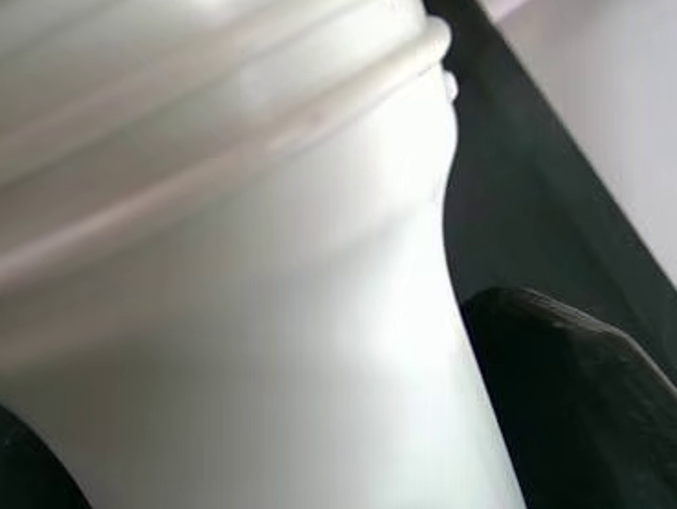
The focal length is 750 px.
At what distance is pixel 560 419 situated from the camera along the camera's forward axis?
0.067 metres

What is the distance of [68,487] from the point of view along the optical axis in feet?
0.208

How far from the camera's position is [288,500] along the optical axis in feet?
0.184

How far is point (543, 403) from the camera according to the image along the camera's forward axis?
69 millimetres

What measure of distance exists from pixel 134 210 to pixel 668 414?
46mm

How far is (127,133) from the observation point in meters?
0.051

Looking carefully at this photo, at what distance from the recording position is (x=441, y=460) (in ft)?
0.197

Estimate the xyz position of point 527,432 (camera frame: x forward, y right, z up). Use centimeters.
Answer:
(7.0, 1.7, -1.6)

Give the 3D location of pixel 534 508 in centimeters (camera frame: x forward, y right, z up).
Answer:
(6.8, 1.7, -2.2)

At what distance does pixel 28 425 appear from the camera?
6.4 cm

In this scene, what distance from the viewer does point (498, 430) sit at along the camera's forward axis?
6.9cm

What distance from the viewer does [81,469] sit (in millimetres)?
60

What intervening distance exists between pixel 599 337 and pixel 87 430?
0.046 meters

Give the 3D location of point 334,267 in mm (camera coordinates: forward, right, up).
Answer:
(55, 0, -1)

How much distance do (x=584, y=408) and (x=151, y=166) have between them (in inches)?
1.62
